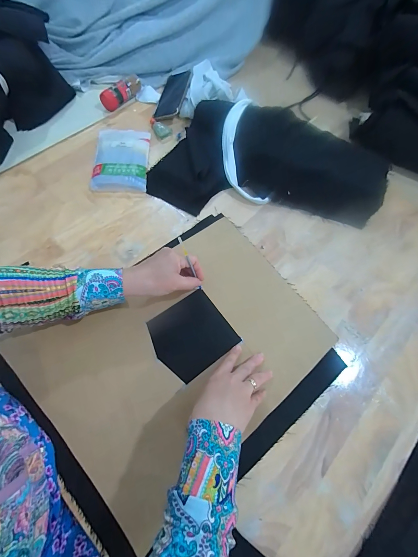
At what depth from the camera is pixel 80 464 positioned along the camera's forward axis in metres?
0.337

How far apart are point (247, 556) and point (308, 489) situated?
24.2 centimetres

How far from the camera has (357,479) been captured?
352 millimetres

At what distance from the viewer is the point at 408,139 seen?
53.9 centimetres

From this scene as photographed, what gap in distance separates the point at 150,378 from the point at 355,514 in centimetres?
32.4

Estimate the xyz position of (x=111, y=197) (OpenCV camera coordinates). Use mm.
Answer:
(-200, -167, 527)

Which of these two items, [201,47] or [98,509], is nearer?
[98,509]

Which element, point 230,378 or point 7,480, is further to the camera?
point 230,378

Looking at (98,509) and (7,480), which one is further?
(98,509)

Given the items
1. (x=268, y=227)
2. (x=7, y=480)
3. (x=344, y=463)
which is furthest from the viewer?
(x=268, y=227)

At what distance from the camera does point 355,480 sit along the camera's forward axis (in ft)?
1.155

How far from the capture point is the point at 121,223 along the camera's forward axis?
50.5 cm

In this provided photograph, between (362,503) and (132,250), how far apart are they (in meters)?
0.512

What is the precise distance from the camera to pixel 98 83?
667 mm

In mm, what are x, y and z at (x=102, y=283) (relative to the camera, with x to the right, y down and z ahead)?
(-148, 7, 355)

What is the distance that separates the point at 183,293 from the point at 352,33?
2.543ft

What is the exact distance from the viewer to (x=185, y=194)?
1.741 ft

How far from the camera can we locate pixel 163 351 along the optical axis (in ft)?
1.337

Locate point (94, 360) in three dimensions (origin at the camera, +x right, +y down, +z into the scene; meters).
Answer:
(-0.179, 0.129, 0.399)

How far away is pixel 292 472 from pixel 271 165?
521mm

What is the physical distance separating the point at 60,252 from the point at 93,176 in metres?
0.177

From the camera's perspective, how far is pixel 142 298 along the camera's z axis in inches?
17.15

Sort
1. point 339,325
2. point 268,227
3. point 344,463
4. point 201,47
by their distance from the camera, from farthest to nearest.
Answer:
1. point 201,47
2. point 268,227
3. point 339,325
4. point 344,463
